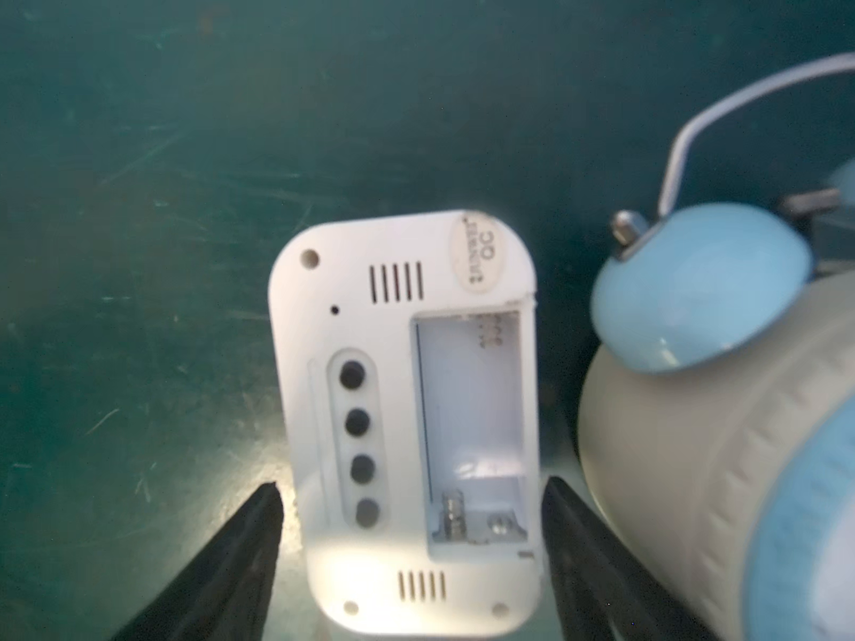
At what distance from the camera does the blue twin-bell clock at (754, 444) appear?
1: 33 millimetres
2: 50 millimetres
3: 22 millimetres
2
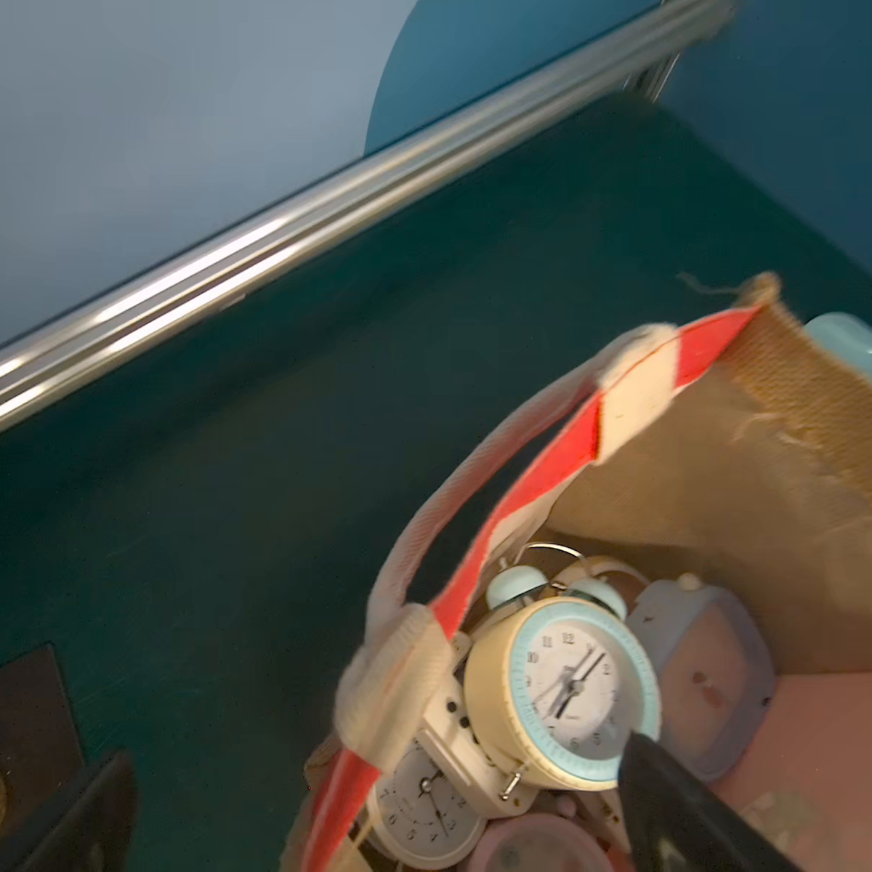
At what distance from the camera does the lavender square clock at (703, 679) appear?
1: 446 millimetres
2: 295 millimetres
2
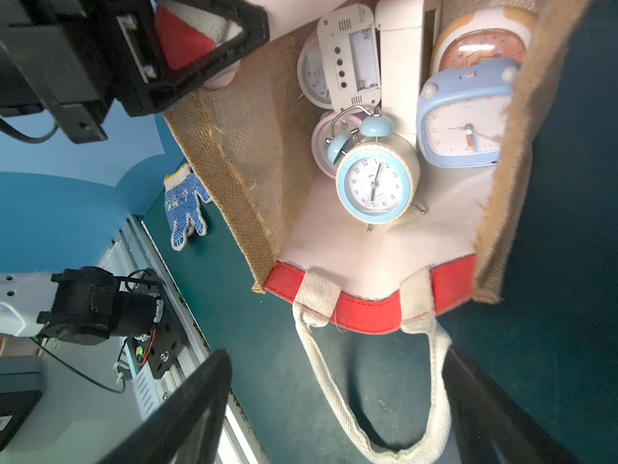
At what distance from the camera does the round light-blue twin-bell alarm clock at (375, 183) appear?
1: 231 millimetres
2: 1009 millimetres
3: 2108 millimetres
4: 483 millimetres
1
